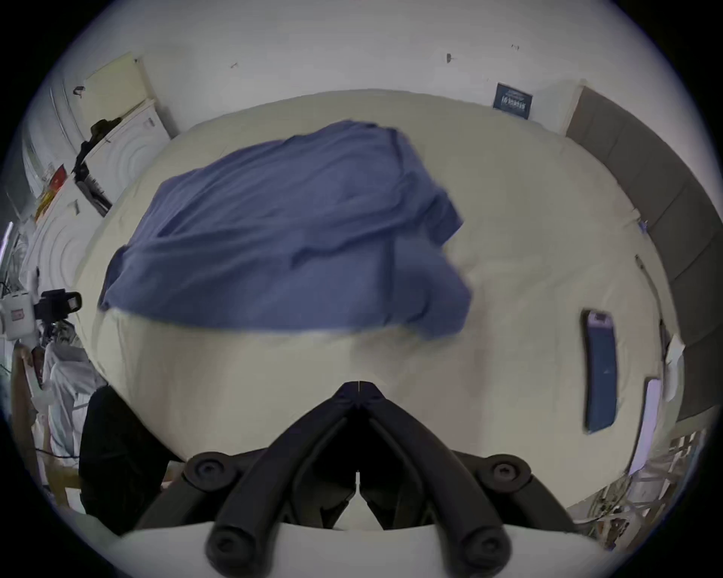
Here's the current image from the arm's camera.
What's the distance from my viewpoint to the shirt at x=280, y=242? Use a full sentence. From the lens, the shirt at x=280, y=242 is about 8.8 inches away.
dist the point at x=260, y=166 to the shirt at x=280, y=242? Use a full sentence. Between the point at x=260, y=166 and the shirt at x=280, y=242, the distance is 7.8 inches.
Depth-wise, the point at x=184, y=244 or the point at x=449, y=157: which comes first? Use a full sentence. In the comparison between the point at x=184, y=244 and the point at x=449, y=157, the closer to the camera is the point at x=184, y=244.
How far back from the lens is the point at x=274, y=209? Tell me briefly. The point at x=274, y=209 is at a depth of 9.9 inches.
